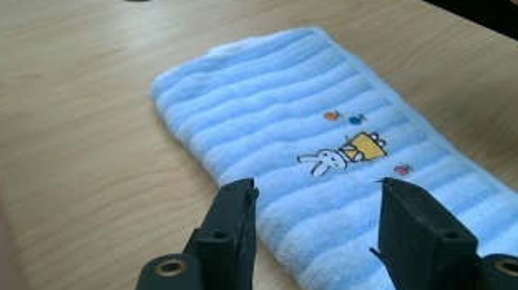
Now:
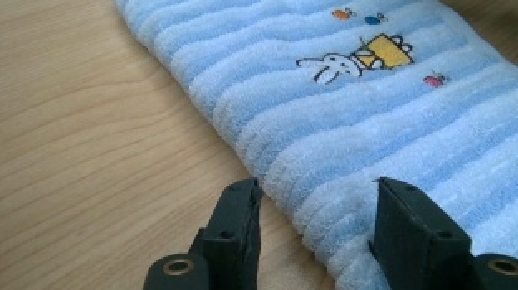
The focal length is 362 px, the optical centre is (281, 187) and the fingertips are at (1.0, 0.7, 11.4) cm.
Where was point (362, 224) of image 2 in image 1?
[348, 284]
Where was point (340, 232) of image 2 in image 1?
out of view
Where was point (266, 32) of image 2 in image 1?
[274, 135]
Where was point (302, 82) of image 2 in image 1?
[303, 175]
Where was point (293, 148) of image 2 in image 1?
[297, 229]
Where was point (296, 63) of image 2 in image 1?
[297, 160]
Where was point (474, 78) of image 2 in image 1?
[431, 168]
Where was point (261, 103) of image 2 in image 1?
[273, 194]
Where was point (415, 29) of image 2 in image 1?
[388, 127]
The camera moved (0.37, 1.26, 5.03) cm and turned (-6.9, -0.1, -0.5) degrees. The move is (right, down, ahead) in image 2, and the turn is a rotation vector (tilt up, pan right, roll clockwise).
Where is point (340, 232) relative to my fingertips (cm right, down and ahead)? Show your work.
Same point in image 1: out of view, so can't triangulate
Estimated depth ≈ 10.9 cm
Right of the camera = (x − centre x) × depth / focal length = (340 − 281) × 10.9 / 362 = 1.8 cm
Down from the camera = (y − centre y) × depth / focal length = (232 − 187) × 10.9 / 362 = 1.4 cm
Offset = (right, down, depth) − fingertips = (1.8, 1.4, 10.9) − (1.0, 0.7, 11.4) = (0.8, 0.7, -0.5) cm
Between the fingers? yes
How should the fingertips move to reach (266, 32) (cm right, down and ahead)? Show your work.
Same point in image 1: (274, 135)
Lens distortion: small
With the camera's turn undone = (274, 135) rotated by (6.9, 0.1, 0.5) degrees = (275, 89)
Parallax in y = 89 − 32 = 57 px
Pixels from centre = 89 − 187 = -98 px
Depth = (focal length × move down − pixels from centre × move ahead) / parallax = (362 × 1.26 − (-98) × 5.03) / 57 = (456.12 − (-492.94)) / 57 = 949.06 / 57 = 16.7 cm
Right of the camera = (x − centre x) × depth / focal length = (266 − 281) × 16.7 / 362 = -0.7 cm
Down from the camera = (y − centre y) × depth / focal length = (32 − 187) × 16.7 / 362 = -7.2 cm
Offset = (right, down, depth) − fingertips = (-0.7, -7.2, 16.7) − (1.0, 0.7, 11.4) = (-1.7, -7.9, 5.3) cm
Between the fingers? no
